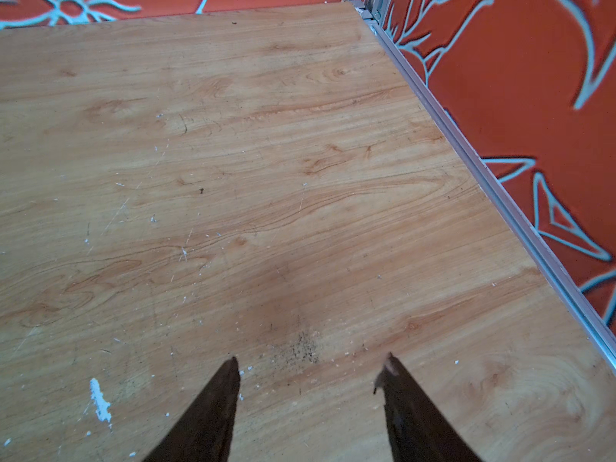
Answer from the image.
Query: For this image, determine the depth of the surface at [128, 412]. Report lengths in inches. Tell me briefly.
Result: In this image, the depth of the surface at [128, 412] is roughly 6.9 in.
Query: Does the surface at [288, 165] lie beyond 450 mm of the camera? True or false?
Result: false
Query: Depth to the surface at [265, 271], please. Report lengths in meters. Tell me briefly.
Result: The surface at [265, 271] sits 0.221 m from the camera.
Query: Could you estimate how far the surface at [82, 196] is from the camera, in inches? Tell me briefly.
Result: Relative to the camera, the surface at [82, 196] sits at a depth of 9.2 in.
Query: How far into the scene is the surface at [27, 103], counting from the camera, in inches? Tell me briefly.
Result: The surface at [27, 103] is at a depth of 10.6 in.
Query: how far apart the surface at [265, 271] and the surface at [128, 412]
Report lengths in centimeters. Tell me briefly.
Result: The real-world distance between the surface at [265, 271] and the surface at [128, 412] is approximately 12.3 cm.
